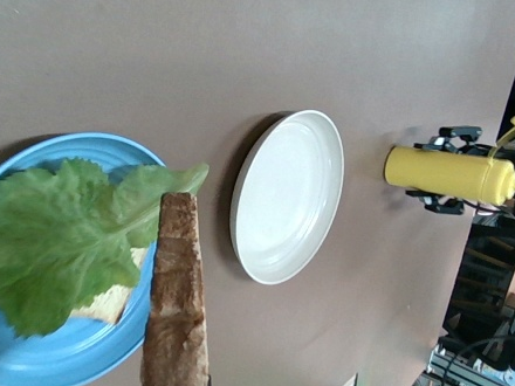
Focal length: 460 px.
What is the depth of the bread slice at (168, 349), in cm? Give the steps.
Real size ≈ 1.9 cm
Edges: (143, 349), (206, 349)
Size in pixels = 206 - 143 = 63 px
Distance = focal length × real size / size in pixels = 460 × 1.9 / 63 = 13.9 cm
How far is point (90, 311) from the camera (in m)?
0.356
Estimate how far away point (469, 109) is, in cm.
97.2
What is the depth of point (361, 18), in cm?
55.3
